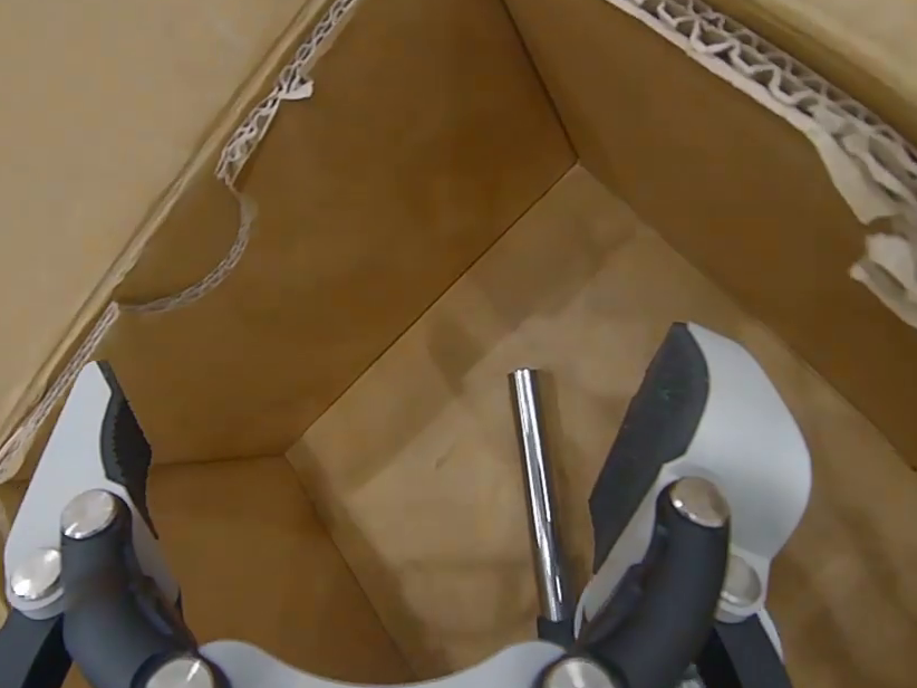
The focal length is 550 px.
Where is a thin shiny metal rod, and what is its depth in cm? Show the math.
Position in the image: (548, 559)
Endpoints: (520, 368), (558, 624)
Apparent size = √((558 - 520)² + (624 - 368)²) = 259 px
Actual size ≈ 10.3 cm
Distance from the camera = focal length · actual size / apparent size = 550 · 10.3 / 259 = 21.9 cm
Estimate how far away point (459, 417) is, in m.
0.263
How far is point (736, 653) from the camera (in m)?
0.070
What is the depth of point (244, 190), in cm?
16.5
